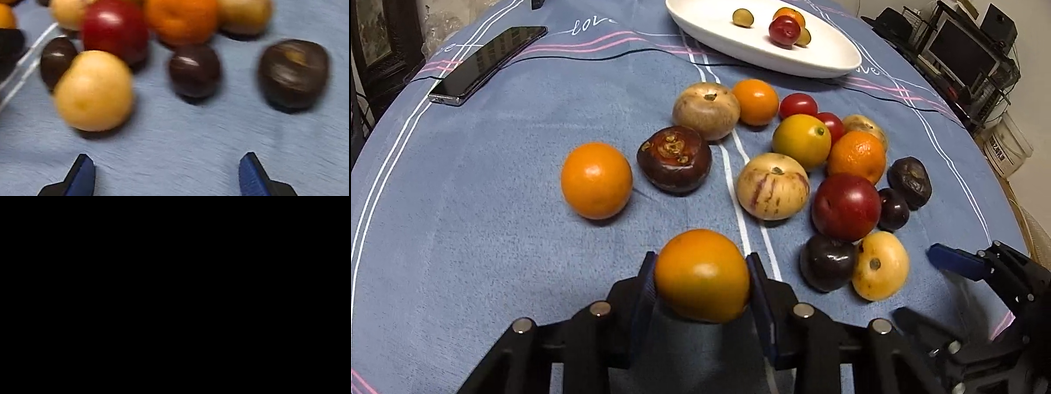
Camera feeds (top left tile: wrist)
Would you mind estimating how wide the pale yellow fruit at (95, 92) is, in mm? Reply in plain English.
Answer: The physical width of the pale yellow fruit at (95, 92) comes out to 37 mm.
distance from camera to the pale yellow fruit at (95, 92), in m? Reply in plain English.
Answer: The camera is separated from the pale yellow fruit at (95, 92) by 0.117 m.
